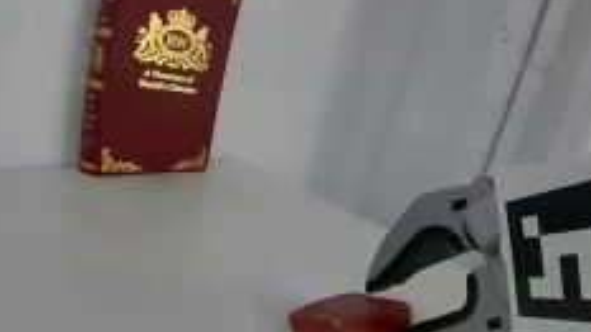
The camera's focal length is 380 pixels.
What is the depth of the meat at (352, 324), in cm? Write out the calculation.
Physical span ≈ 8.0 cm
Endpoints: (290, 324), (409, 324)
Span in pixels = 409 - 290 = 119 px
Depth = focal length × physical span / span in pixels = 380 × 8.0 / 119 = 25.5 cm
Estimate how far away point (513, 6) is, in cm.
68.1
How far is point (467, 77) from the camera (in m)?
0.930
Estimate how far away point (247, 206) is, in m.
0.460
